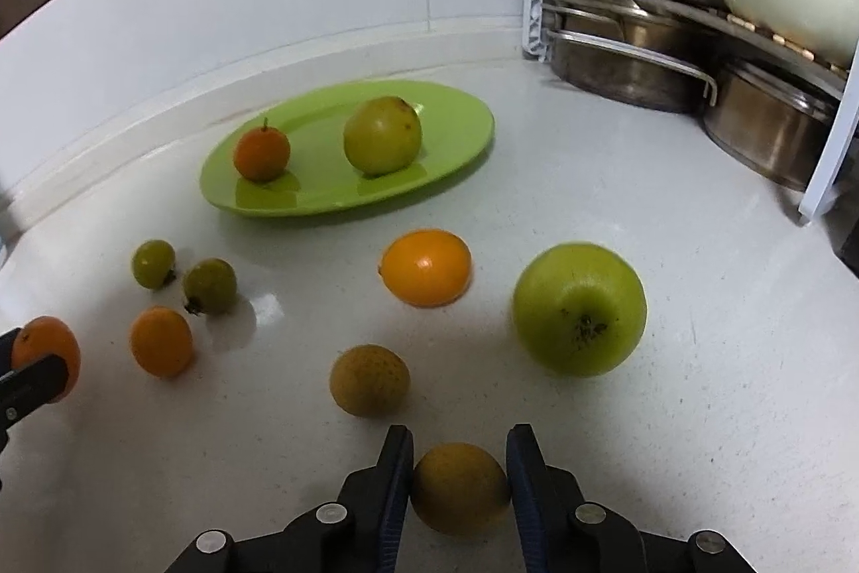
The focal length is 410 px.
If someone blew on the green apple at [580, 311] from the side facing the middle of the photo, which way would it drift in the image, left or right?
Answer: right
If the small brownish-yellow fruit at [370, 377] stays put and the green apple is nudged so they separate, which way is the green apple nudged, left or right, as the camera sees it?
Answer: right
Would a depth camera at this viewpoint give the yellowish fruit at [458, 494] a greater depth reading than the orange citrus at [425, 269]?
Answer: no
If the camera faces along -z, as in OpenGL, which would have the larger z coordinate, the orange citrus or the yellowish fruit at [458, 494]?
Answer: the yellowish fruit
